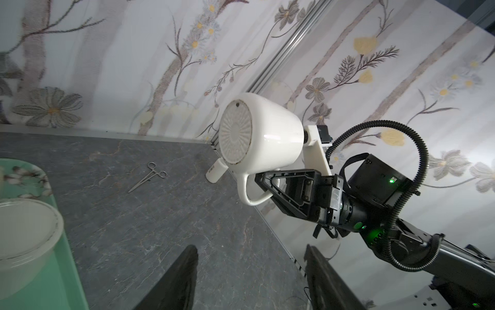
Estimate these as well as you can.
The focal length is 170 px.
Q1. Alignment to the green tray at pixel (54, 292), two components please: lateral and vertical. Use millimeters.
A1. 271 millimetres to the left and 176 millimetres down.

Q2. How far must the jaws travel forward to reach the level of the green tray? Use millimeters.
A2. 74 millimetres.

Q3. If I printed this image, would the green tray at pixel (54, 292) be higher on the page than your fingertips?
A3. No.

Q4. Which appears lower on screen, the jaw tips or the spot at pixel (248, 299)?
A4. The spot at pixel (248, 299).

